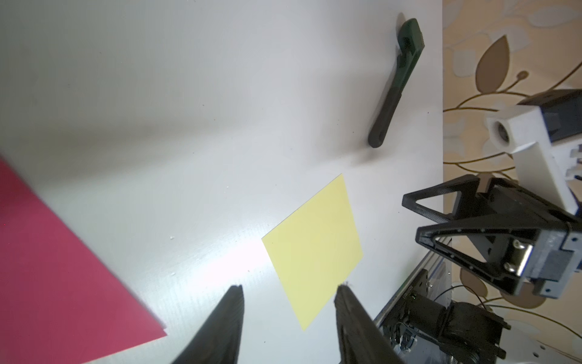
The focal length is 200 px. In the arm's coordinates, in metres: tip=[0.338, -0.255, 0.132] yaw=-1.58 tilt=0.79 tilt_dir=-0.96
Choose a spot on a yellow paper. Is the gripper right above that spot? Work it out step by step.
Yellow paper: at (315, 248)
Spot straight below the gripper: (210, 236)
Offset right in the picture ~ 0.131 m
Offset up in the picture ~ -0.041 m
Picture right, in the arm's axes = (cos(yaw), sin(yaw)) = (cos(-1.58), sin(-1.58)) = (-0.009, -1.000)
Picture up, in the arm's axes = (-sin(yaw), cos(yaw)) = (1.000, -0.009)
Move = offset right * picture right + offset up * picture up = 0.131 * (-0.009, -1.000) + (-0.041) * (1.000, -0.009) = (-0.042, -0.131) m
Goal = tip + move = (0.338, -0.255) + (-0.042, -0.131) = (0.296, -0.386) m
Length of the move = sqrt((-0.042)**2 + (-0.131)**2) = 0.138 m
Lined up (within 0.02 m)? 0.138 >= 0.02, so no
